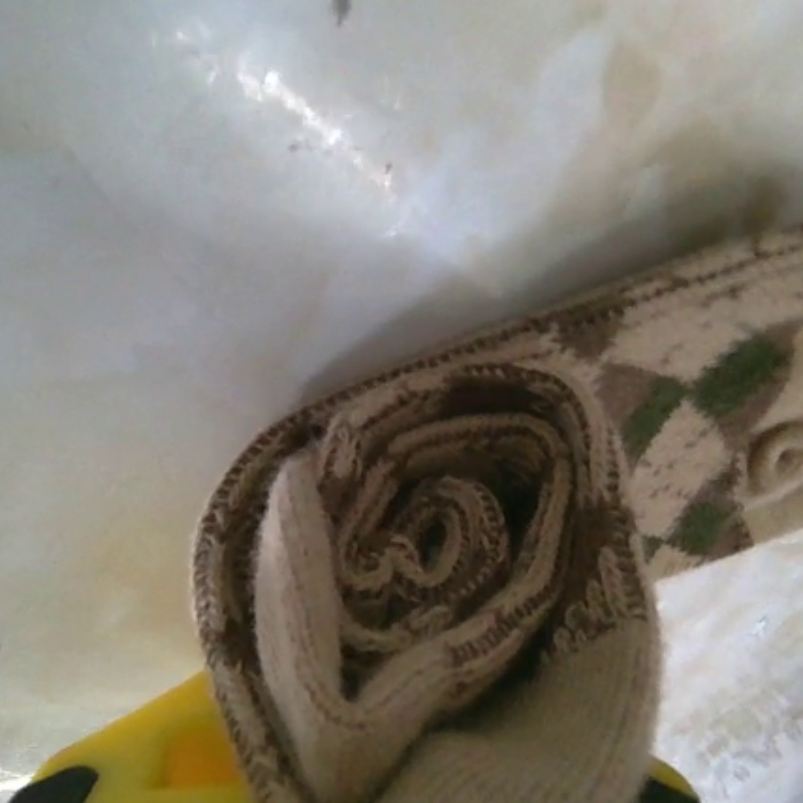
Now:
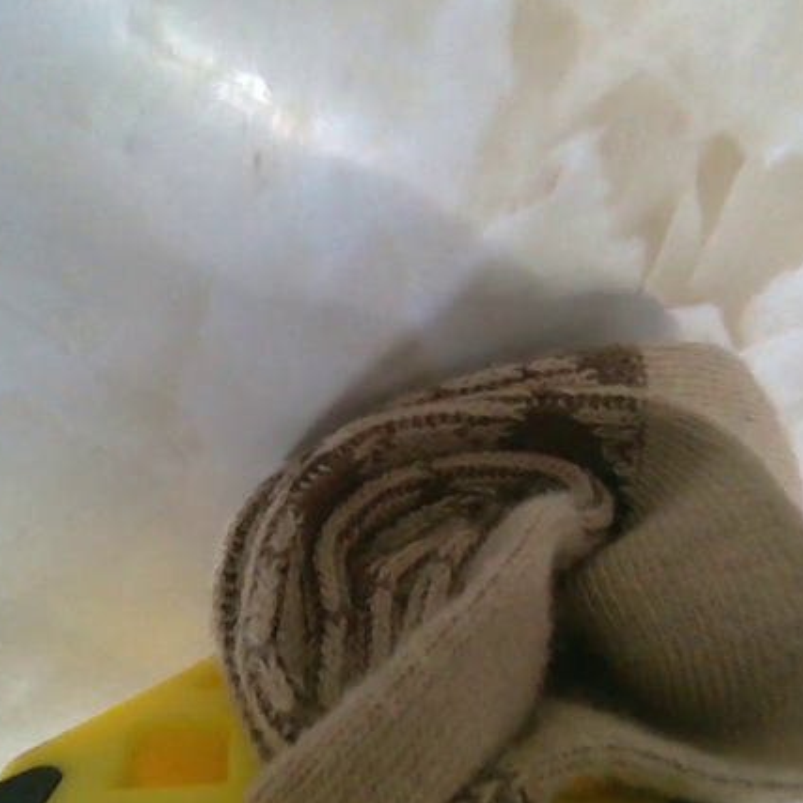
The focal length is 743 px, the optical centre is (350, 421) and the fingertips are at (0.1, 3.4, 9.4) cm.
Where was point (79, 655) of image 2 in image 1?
[164, 592]
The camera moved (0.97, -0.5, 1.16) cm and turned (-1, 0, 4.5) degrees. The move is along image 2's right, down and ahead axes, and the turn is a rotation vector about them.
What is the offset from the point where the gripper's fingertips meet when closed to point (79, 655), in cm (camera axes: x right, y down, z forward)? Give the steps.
Match in image 1: (164, 592)
Lens distortion: small
With the camera's turn undone = (164, 592) rotated by (1, 0, -4.5) degrees = (178, 592)
Shift in x = 178 - 79 = 99 px
Pixels from centre = 178 - 350 = -172 px
Depth = (focal length * move right - pixels from centre * move ahead) / shift = (743 * 0.97 - (-172) * 1.16) / 99 = (720.71 - (-199.52)) / 99 = 920.23 / 99 = 9.3 cm
Right of the camera = (x - centre x) * depth / focal length = (79 - 350) * 9.3 / 743 = -3.4 cm
Down from the camera = (y - centre y) * depth / focal length = (655 - 421) * 9.3 / 743 = 2.9 cm
Offset = (right, down, depth) - fingertips = (-3.4, 2.9, 9.3) - (0.1, 3.4, 9.4) = (-3.5, -0.5, -0.1) cm
Between the fingers? maybe
